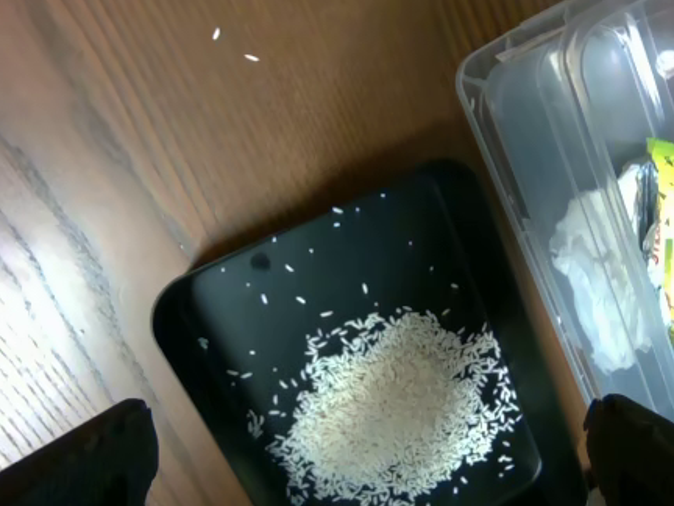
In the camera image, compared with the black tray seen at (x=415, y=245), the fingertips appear lower.
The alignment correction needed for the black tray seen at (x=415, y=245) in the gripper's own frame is 3 centimetres to the right and 7 centimetres down.
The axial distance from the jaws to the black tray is 22 centimetres.
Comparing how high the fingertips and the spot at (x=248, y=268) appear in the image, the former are lower.
